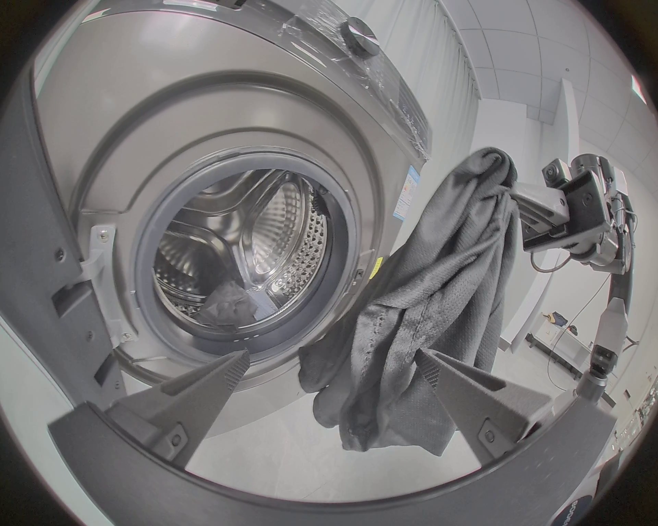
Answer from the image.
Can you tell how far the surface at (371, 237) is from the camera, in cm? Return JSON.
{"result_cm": 34.2}
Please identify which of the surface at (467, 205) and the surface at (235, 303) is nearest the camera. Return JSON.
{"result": "surface at (467, 205)"}
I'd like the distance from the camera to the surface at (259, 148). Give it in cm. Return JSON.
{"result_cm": 14.6}
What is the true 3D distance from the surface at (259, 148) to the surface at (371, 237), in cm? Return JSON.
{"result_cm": 25.5}
